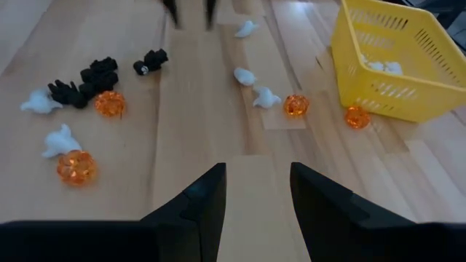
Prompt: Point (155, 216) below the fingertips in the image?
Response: Yes.

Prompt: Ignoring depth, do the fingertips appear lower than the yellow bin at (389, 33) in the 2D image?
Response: Yes.

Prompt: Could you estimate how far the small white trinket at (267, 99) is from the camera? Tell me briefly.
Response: Approximately 22.2 cm.

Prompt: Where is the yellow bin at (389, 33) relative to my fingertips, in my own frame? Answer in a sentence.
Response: The yellow bin at (389, 33) is 18.7 cm to the right, 6.9 cm up and 23.3 cm forward.

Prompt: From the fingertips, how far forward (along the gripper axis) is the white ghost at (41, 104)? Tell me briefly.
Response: 8.4 cm from the fingertips.

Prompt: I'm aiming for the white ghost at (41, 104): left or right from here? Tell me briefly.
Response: Left.

